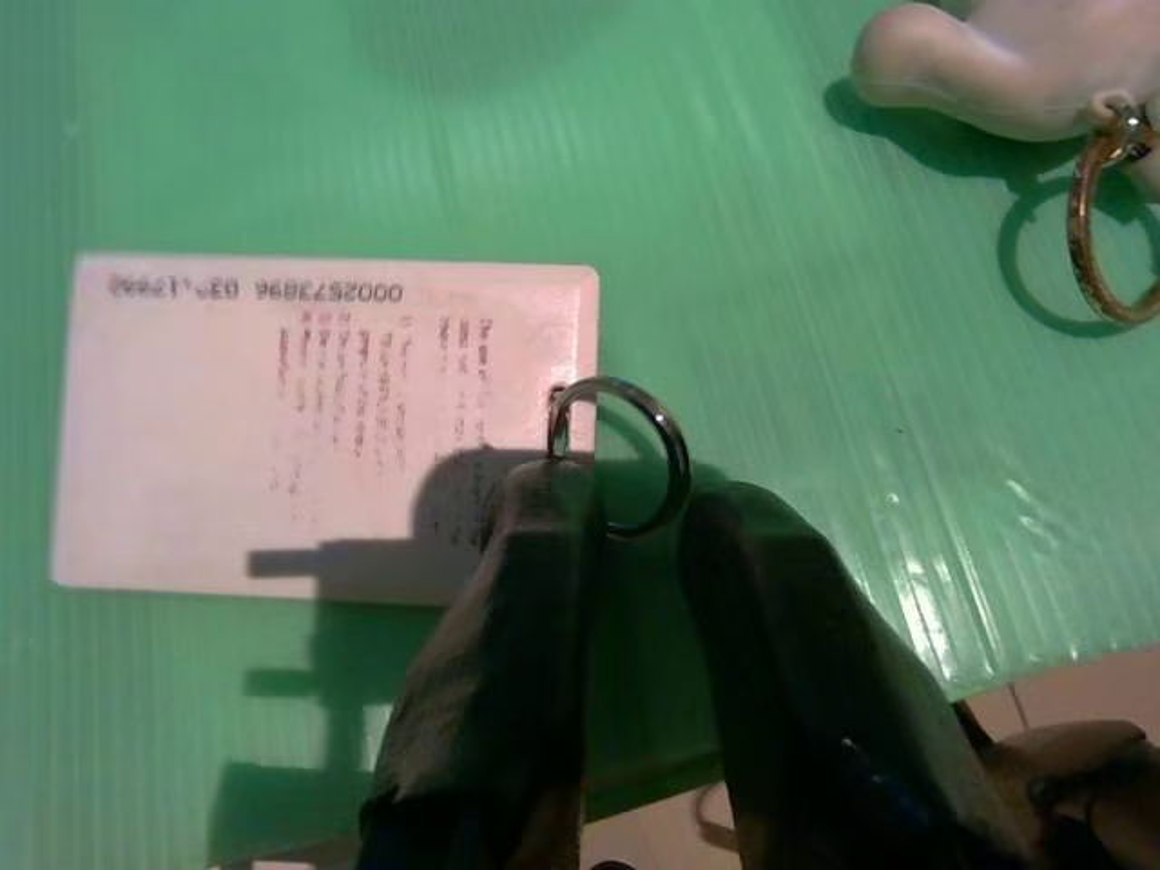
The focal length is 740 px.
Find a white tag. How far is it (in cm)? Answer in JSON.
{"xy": [292, 426], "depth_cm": 12.0}
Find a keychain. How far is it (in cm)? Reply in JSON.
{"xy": [1034, 71], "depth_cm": 10.6}
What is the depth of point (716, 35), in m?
0.142
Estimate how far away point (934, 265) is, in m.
0.125
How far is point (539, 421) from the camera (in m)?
0.118
